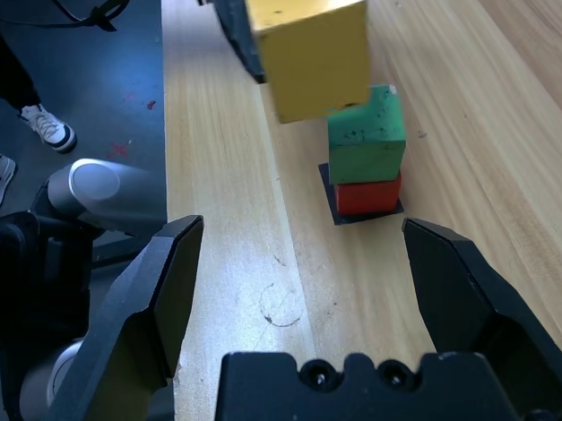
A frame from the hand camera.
1. What's the range from the camera to the green block at pixel <367, 141>? A rough figure will do. Answer in a sentence.
I'd estimate 18 cm.
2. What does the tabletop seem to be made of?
Light-coloured wood
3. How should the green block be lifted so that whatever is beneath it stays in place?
Grip its sides, lift straight up
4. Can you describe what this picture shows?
A wrist or gripper camera looks down at a wooden table where a green block sits on a red one over a dark square, with a yellow block held above them by another dark gripper.
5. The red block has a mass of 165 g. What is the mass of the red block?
The red block has a mass of 165 g.
